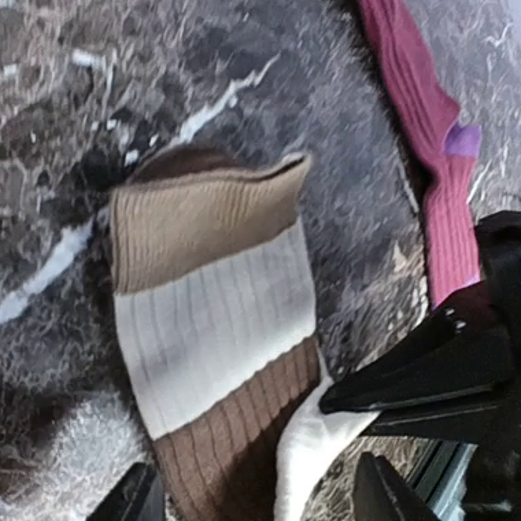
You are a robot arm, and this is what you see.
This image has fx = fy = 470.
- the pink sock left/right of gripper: right
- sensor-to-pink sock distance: 29 cm
